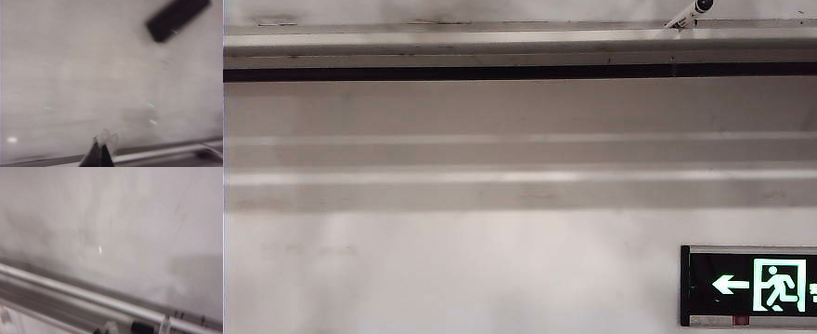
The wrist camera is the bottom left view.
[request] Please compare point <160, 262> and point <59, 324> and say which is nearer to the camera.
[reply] point <160, 262>
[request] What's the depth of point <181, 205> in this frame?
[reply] Depth: 240 mm.
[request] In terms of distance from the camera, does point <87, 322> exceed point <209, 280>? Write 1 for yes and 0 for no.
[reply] 1
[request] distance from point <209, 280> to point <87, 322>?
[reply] Looks like 200 mm.
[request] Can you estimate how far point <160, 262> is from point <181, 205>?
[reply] It's about 85 mm.
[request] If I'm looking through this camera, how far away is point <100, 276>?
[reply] 352 mm or so.
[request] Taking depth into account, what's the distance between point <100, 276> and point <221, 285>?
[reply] That's roughly 181 mm.
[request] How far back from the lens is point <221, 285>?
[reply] About 263 mm from the camera.
